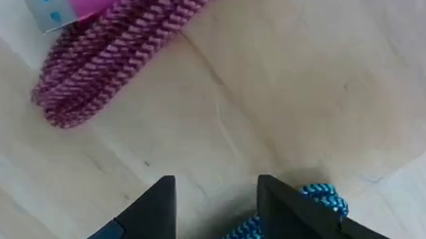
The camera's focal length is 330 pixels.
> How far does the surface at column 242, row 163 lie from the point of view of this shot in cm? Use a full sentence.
The scene depth at the surface at column 242, row 163 is 11.5 cm.
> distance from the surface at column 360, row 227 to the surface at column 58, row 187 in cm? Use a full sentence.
The segment joining the surface at column 360, row 227 and the surface at column 58, row 187 has a length of 10.1 cm.
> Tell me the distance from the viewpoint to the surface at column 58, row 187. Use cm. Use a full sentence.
The photo places the surface at column 58, row 187 at a depth of 11.9 cm.
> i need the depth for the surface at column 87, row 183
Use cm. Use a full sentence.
Along the camera's viewing axis, the surface at column 87, row 183 is 11.9 cm out.
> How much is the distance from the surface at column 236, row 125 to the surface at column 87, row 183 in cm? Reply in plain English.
Straight-line distance, the surface at column 236, row 125 to the surface at column 87, row 183: 5.8 cm.
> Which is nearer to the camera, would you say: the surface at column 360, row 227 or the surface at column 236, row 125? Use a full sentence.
Weighing the surface at column 360, row 227 against the surface at column 236, row 125 for camera distance, the nearer is the surface at column 360, row 227.
